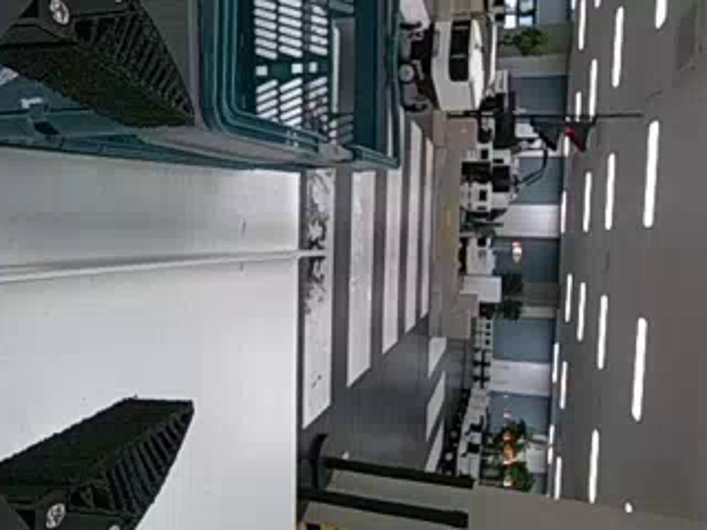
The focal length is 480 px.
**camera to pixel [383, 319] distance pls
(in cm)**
416

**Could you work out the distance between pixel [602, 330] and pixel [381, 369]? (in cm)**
553

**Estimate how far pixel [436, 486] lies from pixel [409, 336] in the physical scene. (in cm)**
246

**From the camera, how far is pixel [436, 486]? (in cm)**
289

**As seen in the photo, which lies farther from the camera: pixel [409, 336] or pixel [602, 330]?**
pixel [602, 330]

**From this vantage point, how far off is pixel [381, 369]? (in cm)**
414

